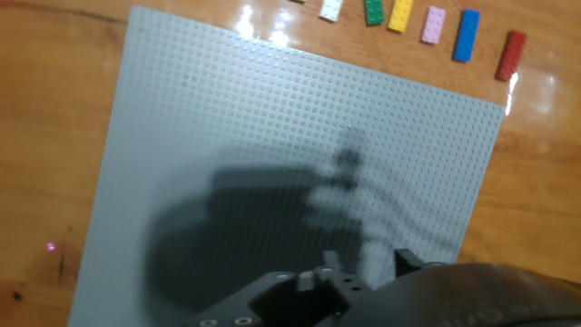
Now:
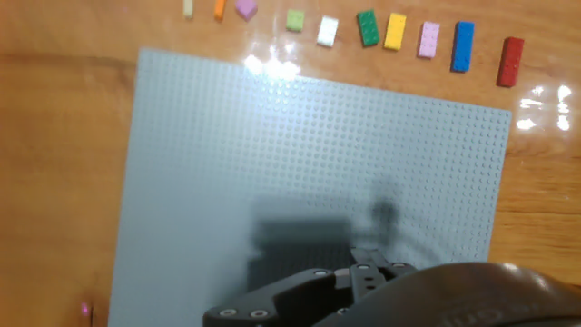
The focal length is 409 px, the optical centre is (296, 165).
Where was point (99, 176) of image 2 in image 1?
[81, 135]
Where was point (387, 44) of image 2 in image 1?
[391, 26]
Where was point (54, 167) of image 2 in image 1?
[32, 122]
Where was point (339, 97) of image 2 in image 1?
[338, 76]
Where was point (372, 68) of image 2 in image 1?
[373, 49]
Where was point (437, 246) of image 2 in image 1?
[416, 232]
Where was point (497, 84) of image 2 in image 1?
[496, 77]
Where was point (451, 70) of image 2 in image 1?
[452, 58]
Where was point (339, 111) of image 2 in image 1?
[335, 90]
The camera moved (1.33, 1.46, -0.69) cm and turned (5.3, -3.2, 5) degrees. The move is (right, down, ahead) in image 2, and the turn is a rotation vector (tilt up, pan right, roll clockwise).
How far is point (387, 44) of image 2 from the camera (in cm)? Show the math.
In image 1: (391, 26)
Lens distortion: small
Corrected for the turn = (391, 26) rotated by (-5.3, 3.2, -5) degrees = (402, 57)
Shift in x = 402 − 387 = 15 px
Pixels from centre = 402 − 296 = 106 px
Depth = (focal length × move right − pixels from centre × move ahead) / shift = (409 × 1.33 − 106 × (-0.69)) / 15 = (543.97 − (-73.14)) / 15 = 617.11 / 15 = 41.1 cm
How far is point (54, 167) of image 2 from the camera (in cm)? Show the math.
In image 1: (32, 122)
Lens distortion: small
Corrected for the turn = (32, 122) rotated by (-5.3, 3.2, -5) degrees = (63, 182)
Shift in y = 182 − 167 = 15 px
Pixels from centre = 182 − 165 = 17 px
Depth = (focal length × move down − pixels from centre × move ahead) / shift = (409 × 1.46 − 17 × (-0.69)) / 15 = (597.14 − (-11.73)) / 15 = 608.87 / 15 = 40.6 cm
